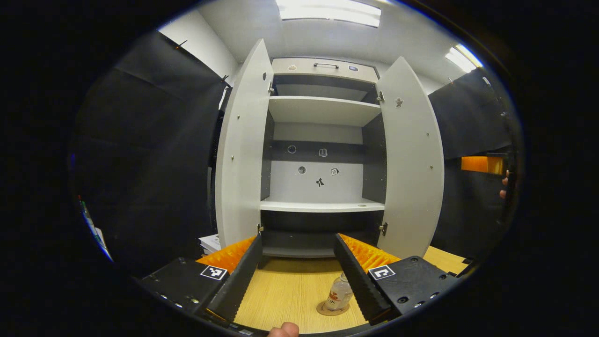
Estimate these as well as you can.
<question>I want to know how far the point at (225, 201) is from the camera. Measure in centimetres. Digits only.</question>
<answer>23.3</answer>
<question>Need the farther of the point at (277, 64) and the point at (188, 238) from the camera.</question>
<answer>point at (188, 238)</answer>
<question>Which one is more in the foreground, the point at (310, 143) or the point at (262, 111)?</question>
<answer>point at (262, 111)</answer>
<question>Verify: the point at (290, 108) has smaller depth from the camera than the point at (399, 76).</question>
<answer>Nope</answer>
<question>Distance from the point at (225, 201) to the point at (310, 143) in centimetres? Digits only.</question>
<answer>57.7</answer>
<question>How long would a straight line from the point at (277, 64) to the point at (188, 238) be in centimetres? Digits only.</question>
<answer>126.5</answer>
